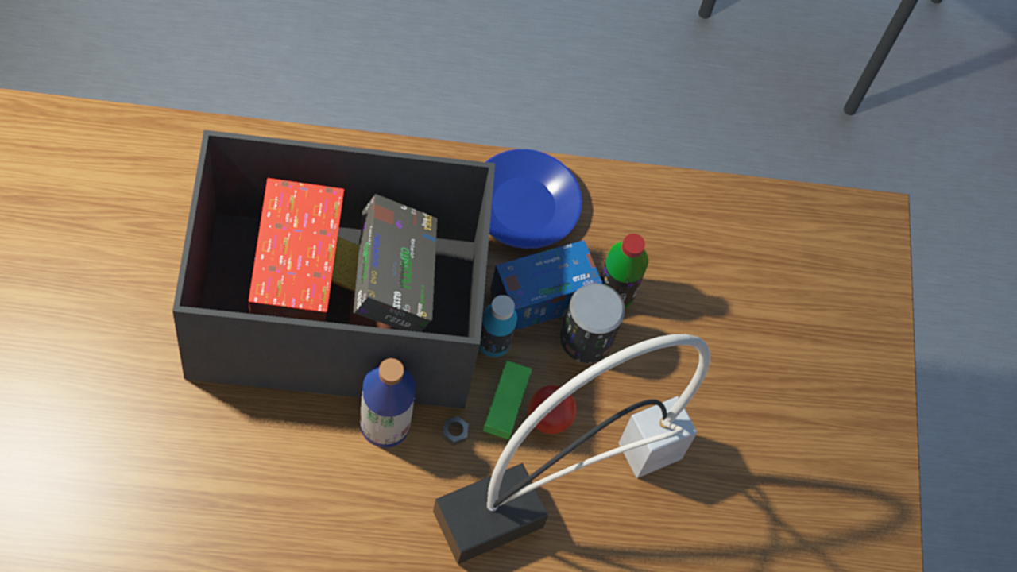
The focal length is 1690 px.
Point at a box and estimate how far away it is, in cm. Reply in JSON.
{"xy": [544, 282], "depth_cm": 230.7}
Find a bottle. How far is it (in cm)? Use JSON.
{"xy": [625, 267], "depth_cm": 228.1}
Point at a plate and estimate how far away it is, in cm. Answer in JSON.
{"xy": [532, 199], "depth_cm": 244.6}
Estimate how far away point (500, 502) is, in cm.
214.5
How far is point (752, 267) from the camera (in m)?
2.441
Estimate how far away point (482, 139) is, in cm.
350.5
